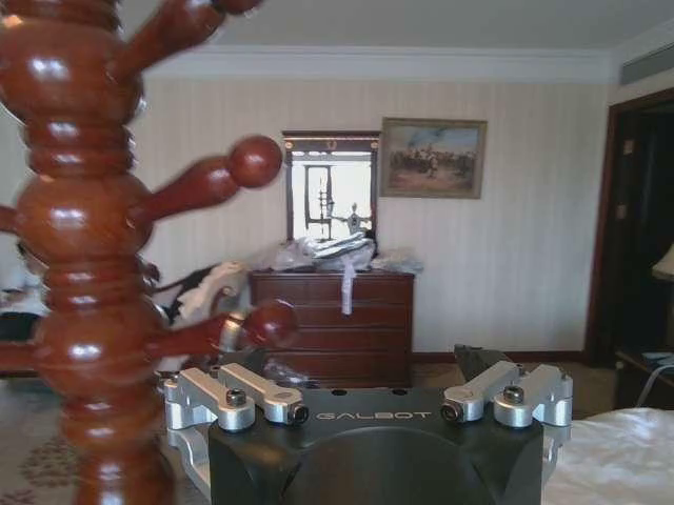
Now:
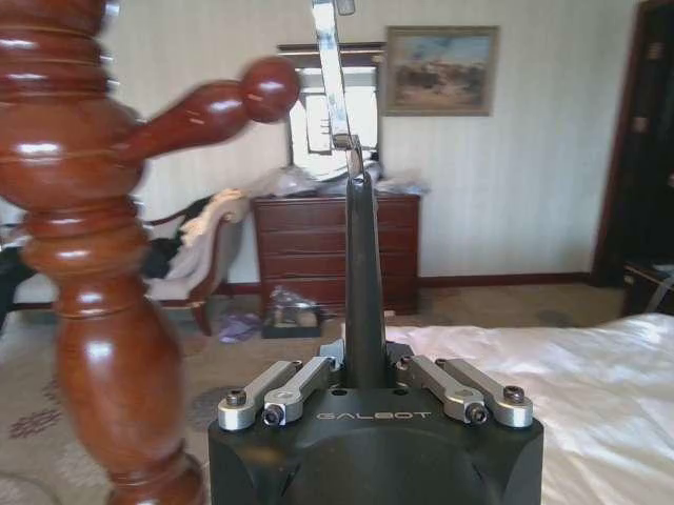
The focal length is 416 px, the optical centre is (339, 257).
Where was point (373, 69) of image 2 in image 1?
[370, 155]
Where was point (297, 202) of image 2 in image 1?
[294, 277]
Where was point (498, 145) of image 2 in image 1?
[489, 227]
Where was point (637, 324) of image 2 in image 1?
[629, 418]
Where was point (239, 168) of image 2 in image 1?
[239, 241]
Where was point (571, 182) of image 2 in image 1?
[560, 263]
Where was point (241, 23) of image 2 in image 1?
[250, 111]
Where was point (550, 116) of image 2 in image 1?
[536, 201]
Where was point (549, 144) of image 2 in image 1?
[537, 227]
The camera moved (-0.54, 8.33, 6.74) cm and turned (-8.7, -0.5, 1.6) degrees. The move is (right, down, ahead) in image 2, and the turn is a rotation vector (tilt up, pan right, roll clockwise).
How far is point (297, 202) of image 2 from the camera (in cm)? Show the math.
Match in image 1: (294, 277)
Lens distortion: small
Without the rotation = (294, 277) rotated by (8.7, 0.5, -1.6) degrees = (297, 215)
Shift in y = 215 - 202 = 13 px
Pixels from centre = 215 - 257 = -42 px
Depth = (focal length · move down - pixels from centre · move ahead) / shift = (416 · 8.33 - (-42) · 6.74) / 13 = (3465.28 - (-283.08)) / 13 = 3748.36 / 13 = 288.3 cm
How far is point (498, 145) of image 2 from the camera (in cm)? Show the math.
Match in image 1: (489, 227)
Lens distortion: small
Without the rotation = (489, 227) rotated by (8.7, 0.5, -1.6) degrees = (495, 158)
Shift in y = 158 - 145 = 13 px
Pixels from centre = 158 - 257 = -99 px
Depth = (focal length · move down - pixels from centre · move ahead) / shift = (416 · 8.33 - (-99) · 6.74) / 13 = (3465.28 - (-667.26)) / 13 = 4132.54 / 13 = 317.9 cm
